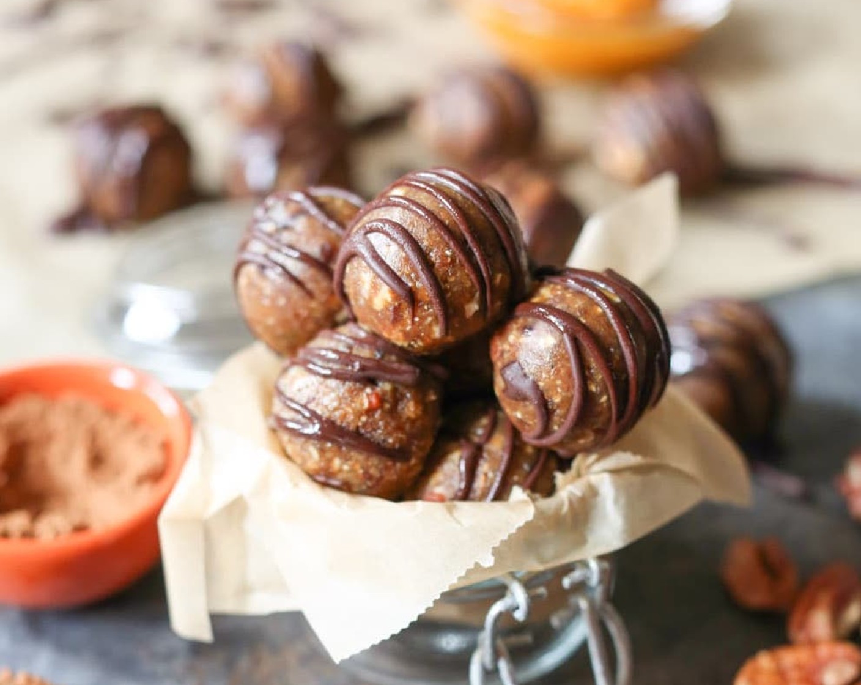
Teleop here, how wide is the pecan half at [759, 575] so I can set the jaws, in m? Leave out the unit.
0.017

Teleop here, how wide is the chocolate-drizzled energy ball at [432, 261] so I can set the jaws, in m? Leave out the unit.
0.035

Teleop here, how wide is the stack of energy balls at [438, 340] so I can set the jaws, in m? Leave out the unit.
0.083

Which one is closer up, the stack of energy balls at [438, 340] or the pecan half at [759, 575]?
stack of energy balls

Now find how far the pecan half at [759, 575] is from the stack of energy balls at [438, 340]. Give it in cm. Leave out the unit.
11.6

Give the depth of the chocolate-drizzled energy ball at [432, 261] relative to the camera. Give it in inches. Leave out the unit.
11.6

